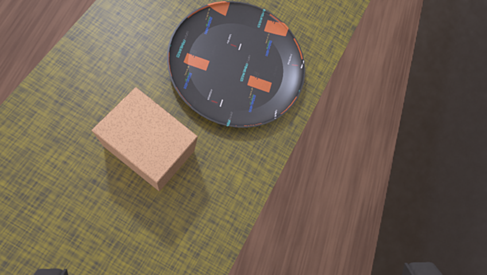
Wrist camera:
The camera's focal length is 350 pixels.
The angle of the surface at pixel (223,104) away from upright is 89°.
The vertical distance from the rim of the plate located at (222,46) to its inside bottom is 1.1 centimeters.
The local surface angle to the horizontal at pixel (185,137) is 0°.
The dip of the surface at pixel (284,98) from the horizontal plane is 22°.
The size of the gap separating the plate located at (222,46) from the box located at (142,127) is 3.1 centimeters.
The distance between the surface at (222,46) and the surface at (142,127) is 15.2 centimeters.
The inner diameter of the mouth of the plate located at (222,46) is 15.4 centimeters.
